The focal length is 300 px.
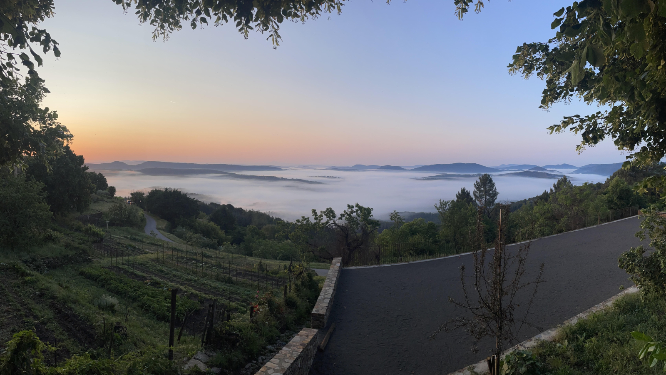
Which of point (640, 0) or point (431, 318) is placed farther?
point (431, 318)

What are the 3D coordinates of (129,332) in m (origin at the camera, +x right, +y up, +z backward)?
(-5.02, -3.56, -7.43)

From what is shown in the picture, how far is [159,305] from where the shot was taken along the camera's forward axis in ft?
32.8

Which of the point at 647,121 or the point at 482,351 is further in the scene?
the point at 482,351

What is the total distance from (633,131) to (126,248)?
25.2 m

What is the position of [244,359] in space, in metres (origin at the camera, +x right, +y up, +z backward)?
(-1.67, -3.25, -5.69)

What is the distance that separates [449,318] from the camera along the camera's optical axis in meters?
6.95

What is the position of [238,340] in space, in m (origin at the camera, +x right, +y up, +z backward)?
(-1.84, -2.98, -5.88)

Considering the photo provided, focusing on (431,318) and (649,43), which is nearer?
(649,43)

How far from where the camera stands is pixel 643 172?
28.6 meters

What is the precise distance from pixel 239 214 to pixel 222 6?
212 ft

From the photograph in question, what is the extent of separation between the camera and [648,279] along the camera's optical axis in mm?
5891

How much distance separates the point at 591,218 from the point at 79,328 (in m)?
26.8

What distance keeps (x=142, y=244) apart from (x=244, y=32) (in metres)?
24.4

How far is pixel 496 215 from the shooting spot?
3186cm

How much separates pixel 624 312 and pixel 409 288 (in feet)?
16.6

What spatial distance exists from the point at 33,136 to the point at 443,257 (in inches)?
540

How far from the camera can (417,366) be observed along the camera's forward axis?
561 centimetres

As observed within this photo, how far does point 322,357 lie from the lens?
6.16m

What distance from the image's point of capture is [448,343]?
20.7 ft

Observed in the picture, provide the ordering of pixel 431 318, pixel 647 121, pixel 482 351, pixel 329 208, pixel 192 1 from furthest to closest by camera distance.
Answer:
pixel 329 208 > pixel 431 318 > pixel 482 351 > pixel 192 1 > pixel 647 121

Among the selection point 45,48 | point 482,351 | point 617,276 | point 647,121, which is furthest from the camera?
point 617,276

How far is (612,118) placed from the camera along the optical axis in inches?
126
